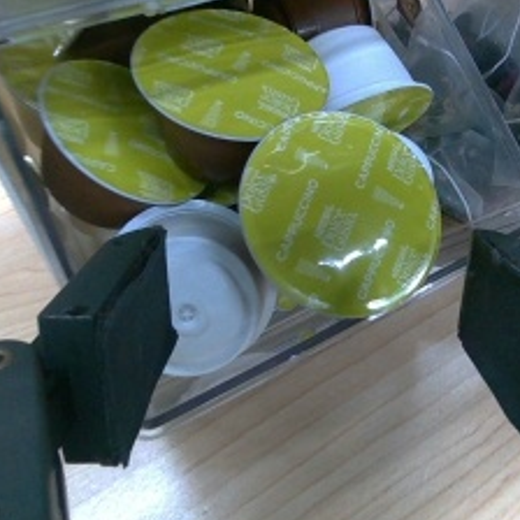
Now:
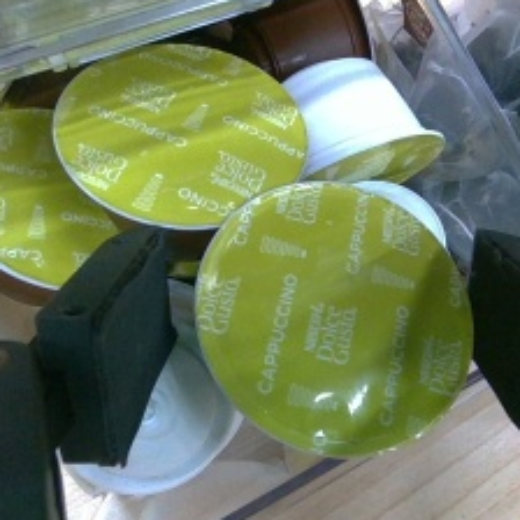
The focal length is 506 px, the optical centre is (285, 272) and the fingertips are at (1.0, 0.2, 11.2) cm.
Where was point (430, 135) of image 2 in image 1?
[422, 88]
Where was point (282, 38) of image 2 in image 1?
[300, 10]
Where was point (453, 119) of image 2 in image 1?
[437, 85]
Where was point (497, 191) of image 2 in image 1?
[470, 145]
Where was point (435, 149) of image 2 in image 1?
[424, 103]
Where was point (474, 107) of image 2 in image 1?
[453, 75]
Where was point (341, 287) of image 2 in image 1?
[349, 196]
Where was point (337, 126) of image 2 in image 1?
[350, 78]
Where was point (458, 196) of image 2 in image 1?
[440, 146]
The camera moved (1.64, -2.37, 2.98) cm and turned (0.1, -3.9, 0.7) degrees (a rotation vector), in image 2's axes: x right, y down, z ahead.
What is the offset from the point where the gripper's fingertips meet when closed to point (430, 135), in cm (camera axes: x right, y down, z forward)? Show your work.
In image 1: (422, 88)
Lens distortion: small
With the camera's turn undone = (422, 88) rotated by (-0.1, 3.9, -0.7) degrees = (457, 83)
Shift in y = 83 - 135 = -52 px
Pixels from centre = 83 - 272 = -189 px
Depth = (focal length * move down - pixels from centre * move ahead) / shift = (506 * (-2.37) - (-189) * 2.98) / (-52) = (-1199.22 - (-563.22)) / (-52) = -636 / (-52) = 12.2 cm
Right of the camera = (x - centre x) * depth / focal length = (430 - 285) * 12.2 / 506 = 3.5 cm
Down from the camera = (y - centre y) * depth / focal length = (135 - 272) * 12.2 / 506 = -3.3 cm
From the fingertips = (right, down, depth) - fingertips = (3.5, -3.3, 12.2) - (1.0, 0.2, 11.2) = (2.5, -3.5, 1.0) cm
Would closing now pinch that exact spot? no
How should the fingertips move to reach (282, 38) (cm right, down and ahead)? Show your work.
In image 1: (300, 10)
Lens distortion: small
With the camera's turn undone = (300, 10) rotated by (-0.1, 3.9, -0.7) degrees = (331, 10)
Shift in x = 331 - 282 = 49 px
Pixels from centre = 331 - 285 = 46 px
Depth = (focal length * move right - pixels from centre * move ahead) / shift = (506 * 1.64 - 46 * 2.98) / 49 = (829.84 - 137.08) / 49 = 692.76 / 49 = 14.1 cm
Right of the camera = (x - centre x) * depth / focal length = (282 - 285) * 14.1 / 506 = -0.1 cm
Down from the camera = (y - centre y) * depth / focal length = (38 - 272) * 14.1 / 506 = -6.5 cm
From the fingertips = (right, down, depth) - fingertips = (-0.1, -6.5, 14.1) - (1.0, 0.2, 11.2) = (-1.1, -6.7, 2.9) cm
Would closing now pinch that exact spot? no
